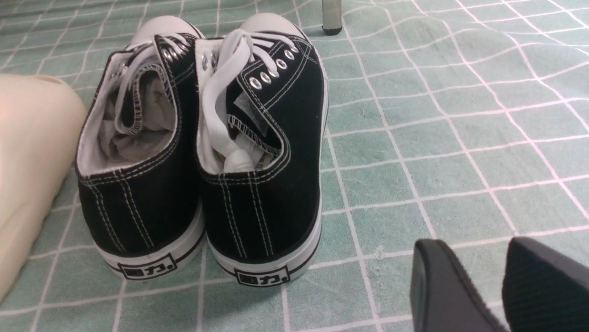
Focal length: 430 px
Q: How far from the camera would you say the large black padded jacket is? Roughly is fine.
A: Not found.
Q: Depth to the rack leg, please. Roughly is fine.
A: 47 cm.
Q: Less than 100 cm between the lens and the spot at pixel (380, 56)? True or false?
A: True.
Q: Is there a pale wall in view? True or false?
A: False.
